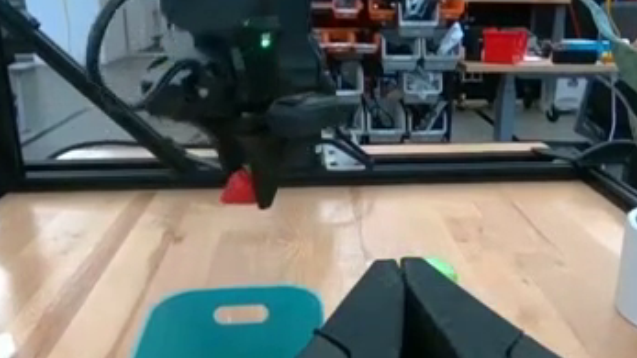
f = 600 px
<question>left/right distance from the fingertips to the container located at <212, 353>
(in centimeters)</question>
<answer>9.2 cm left</answer>
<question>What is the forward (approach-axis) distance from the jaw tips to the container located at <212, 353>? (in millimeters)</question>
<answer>220 mm</answer>
